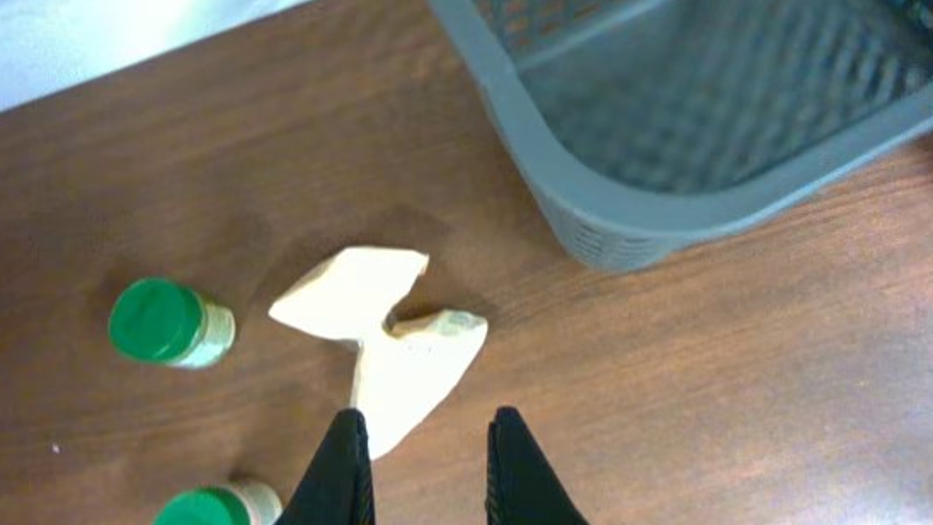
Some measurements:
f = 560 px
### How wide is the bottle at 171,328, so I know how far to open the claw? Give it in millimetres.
63 mm

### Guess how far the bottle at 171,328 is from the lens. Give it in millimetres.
435 mm

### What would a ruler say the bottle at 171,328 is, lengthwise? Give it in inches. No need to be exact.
4 in

